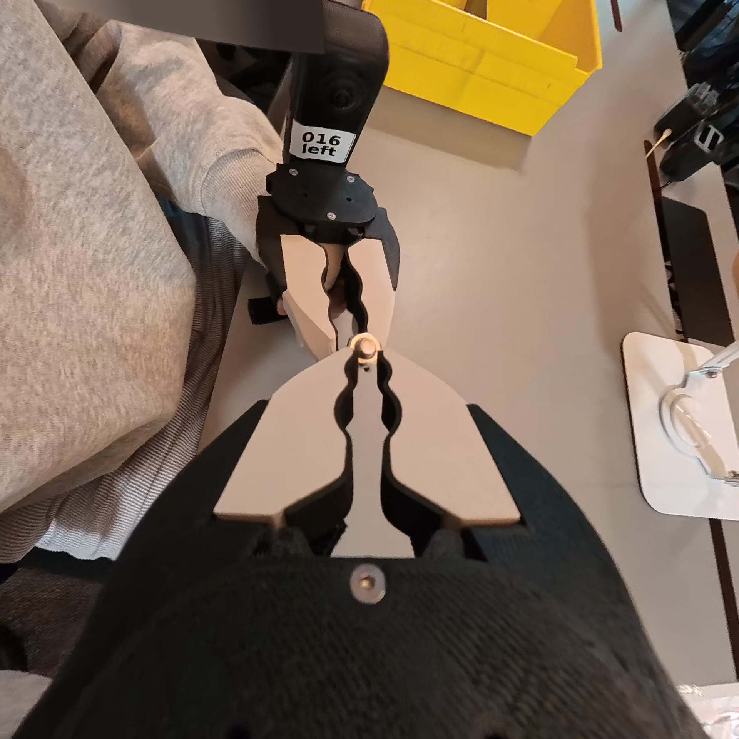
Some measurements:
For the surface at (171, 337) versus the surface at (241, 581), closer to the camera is the surface at (241, 581).
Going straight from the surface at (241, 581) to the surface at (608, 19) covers 1.078 m.
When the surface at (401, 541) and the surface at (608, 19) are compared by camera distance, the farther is the surface at (608, 19).
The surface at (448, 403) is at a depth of 0.097 m.
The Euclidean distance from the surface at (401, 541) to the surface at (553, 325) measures 0.321 m.
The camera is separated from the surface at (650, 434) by 0.389 m.
